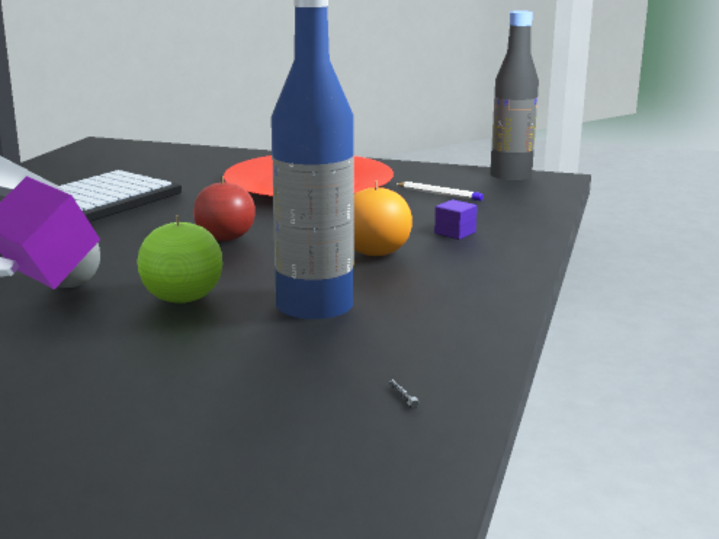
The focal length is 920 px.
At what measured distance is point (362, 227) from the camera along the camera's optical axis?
992 mm

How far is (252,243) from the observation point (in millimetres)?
1069

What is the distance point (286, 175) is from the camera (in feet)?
2.710

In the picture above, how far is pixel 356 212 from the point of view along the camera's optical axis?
0.996 m

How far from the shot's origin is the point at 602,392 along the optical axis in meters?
2.595

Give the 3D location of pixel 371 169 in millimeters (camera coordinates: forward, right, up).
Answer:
(1336, 16, 146)

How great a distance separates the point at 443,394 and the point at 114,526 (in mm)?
282

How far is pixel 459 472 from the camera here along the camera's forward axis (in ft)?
2.080

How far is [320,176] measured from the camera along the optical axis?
0.820 m

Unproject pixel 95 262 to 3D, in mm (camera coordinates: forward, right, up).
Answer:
(922, -269, 7)

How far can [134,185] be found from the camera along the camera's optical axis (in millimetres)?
1238
